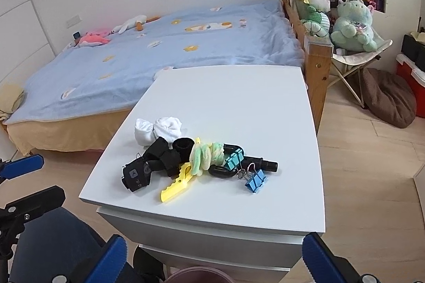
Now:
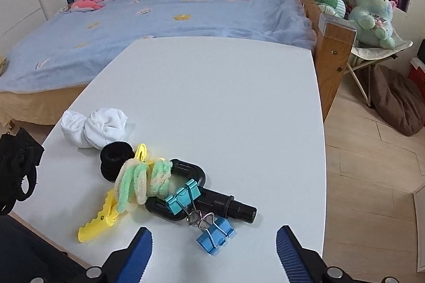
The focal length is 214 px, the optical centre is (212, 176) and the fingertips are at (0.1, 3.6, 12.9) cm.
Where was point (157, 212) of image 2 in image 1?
[217, 173]
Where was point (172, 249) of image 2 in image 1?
[229, 194]
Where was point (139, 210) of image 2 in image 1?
[203, 175]
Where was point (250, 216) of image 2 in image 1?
[274, 168]
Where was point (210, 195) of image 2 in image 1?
[249, 159]
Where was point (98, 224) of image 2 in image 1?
[177, 186]
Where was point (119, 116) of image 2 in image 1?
[177, 122]
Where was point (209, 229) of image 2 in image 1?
[253, 176]
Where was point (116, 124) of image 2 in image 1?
[175, 127]
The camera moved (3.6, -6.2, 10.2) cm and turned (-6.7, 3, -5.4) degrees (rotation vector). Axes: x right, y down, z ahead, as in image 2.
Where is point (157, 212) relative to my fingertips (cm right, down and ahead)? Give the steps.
Match in image 1: (217, 173)
Lens distortion: small
Without the rotation = (217, 173) rotated by (6.7, -3, 5.4) degrees = (207, 148)
Parallax in y = 148 − 212 = -64 px
Pixels from centre = 148 − 176 = -28 px
Depth = (focal length × move down − pixels from centre × move ahead) ÷ parallax = (214 × (-6.2) − (-28) × 10.2) ÷ (-64) = (-1326.8 − (-285.6)) ÷ (-64) = -1041.2 ÷ (-64) = 16.3 cm
Right of the camera ≈ -4.3 cm
Down from the camera ≈ 2.8 cm
Offset = (right, down, depth) − fingertips = (-4.3, 2.8, 16.3) − (0.1, 3.6, 12.9) = (-4.4, -0.8, 3.4) cm
Between the fingers? no
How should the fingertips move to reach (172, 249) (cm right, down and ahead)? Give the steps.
Match in image 1: (229, 194)
Lens distortion: small
Without the rotation = (229, 194) rotated by (6.7, -3, 5.4) degrees = (217, 170)
Parallax in y = 170 − 249 = -79 px
Pixels from centre = 170 − 176 = -6 px
Depth = (focal length × move down − pixels from centre × move ahead) ÷ parallax = (214 × (-6.2) − (-6) × 10.2) ÷ (-79) = (-1326.8 − (-61.2)) ÷ (-79) = -1265.6 ÷ (-79) = 16.0 cm
Right of the camera ≈ -3.2 cm
Down from the camera ≈ 5.8 cm
Offset = (right, down, depth) − fingertips = (-3.2, 5.8, 16.0) − (0.1, 3.6, 12.9) = (-3.3, 2.2, 3.1) cm
Between the fingers? no
